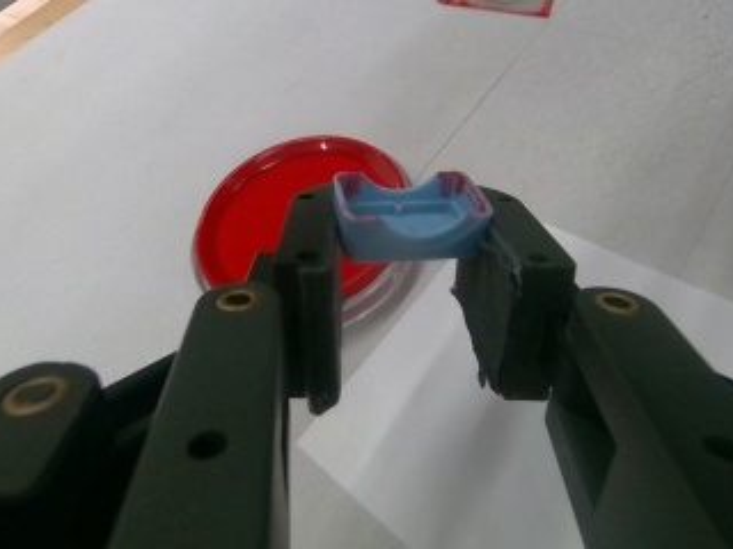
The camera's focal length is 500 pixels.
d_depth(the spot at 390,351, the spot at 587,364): 8.0 cm
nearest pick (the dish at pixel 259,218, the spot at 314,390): the spot at 314,390
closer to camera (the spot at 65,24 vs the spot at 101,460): the spot at 101,460
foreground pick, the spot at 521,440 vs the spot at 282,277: the spot at 282,277
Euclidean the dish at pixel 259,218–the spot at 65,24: 26.2 cm
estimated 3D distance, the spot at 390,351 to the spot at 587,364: 8.4 cm
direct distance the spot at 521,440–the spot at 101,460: 10.2 cm
